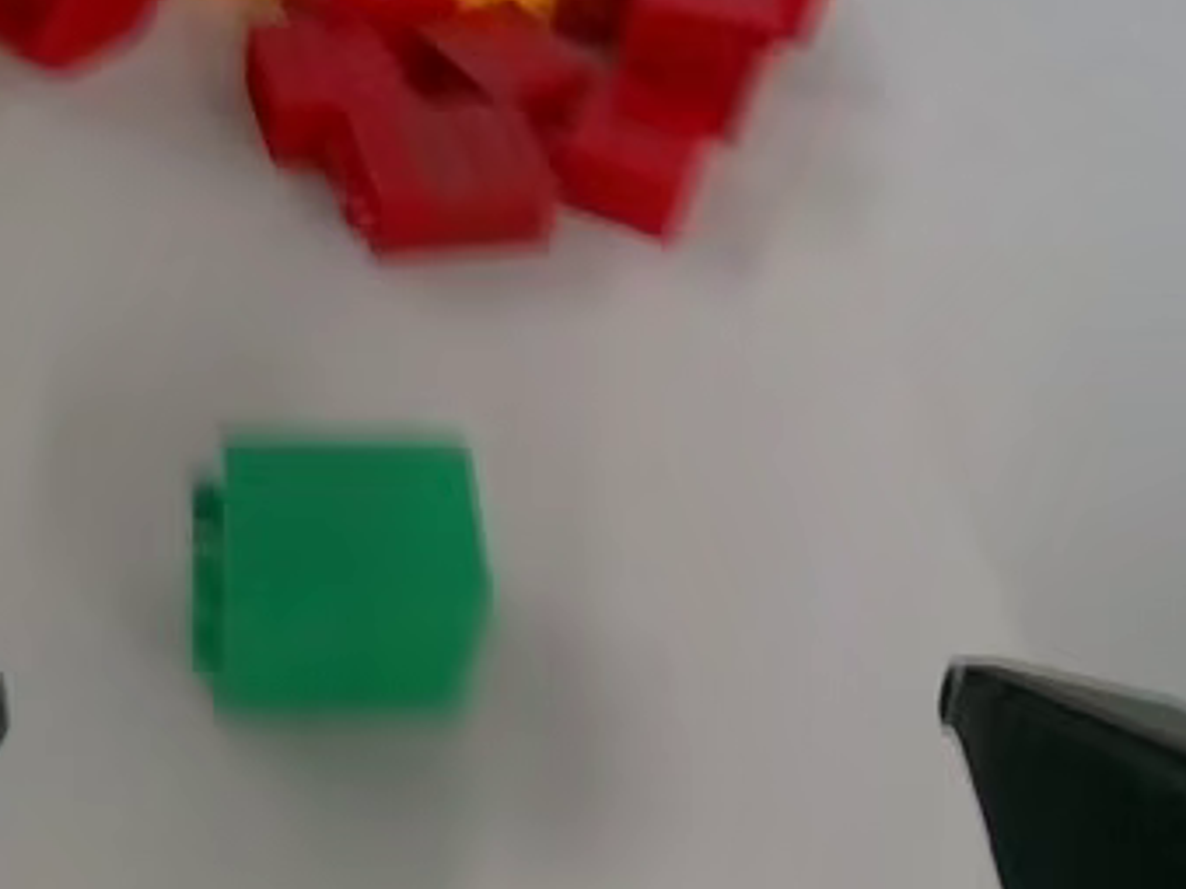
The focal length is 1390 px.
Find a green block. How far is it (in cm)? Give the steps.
Position in the image: (341, 582)
Opposite edges: (194, 573), (488, 573)
Span in pixels = 488 − 194 = 294 px
Real span ≈ 4.2 cm
Distance from the camera = focal length × real span ÷ span in pixels = 1390 × 4.2 ÷ 294 = 19.9 cm
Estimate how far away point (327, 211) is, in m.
0.28
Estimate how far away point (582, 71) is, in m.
0.30
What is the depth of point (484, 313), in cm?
27.1
